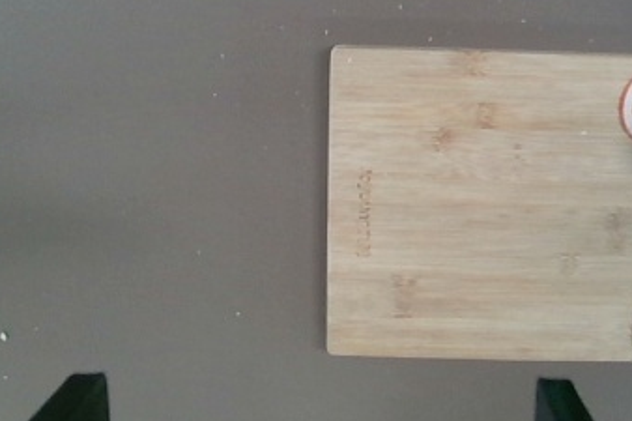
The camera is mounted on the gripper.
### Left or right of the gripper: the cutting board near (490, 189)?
Right

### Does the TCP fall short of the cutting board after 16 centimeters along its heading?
Yes

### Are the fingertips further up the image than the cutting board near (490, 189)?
No

